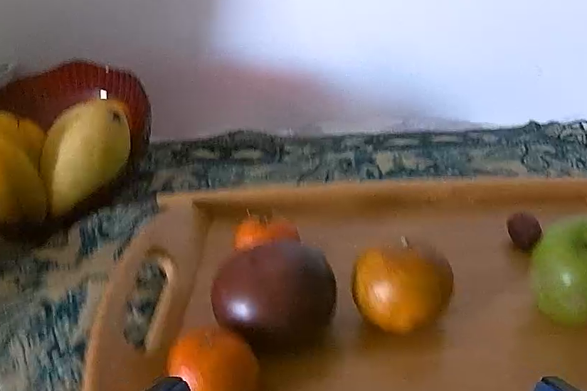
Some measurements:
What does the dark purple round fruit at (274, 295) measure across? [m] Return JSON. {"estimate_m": 0.064}
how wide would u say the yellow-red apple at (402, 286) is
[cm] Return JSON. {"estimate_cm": 5.2}
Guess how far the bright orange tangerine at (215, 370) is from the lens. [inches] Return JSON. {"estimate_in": 8.8}
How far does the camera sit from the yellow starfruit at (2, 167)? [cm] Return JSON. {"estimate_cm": 36.0}
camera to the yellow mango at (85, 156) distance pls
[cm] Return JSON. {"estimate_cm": 39.3}
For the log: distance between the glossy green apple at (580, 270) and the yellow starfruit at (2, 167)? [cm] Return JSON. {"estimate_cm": 43.0}
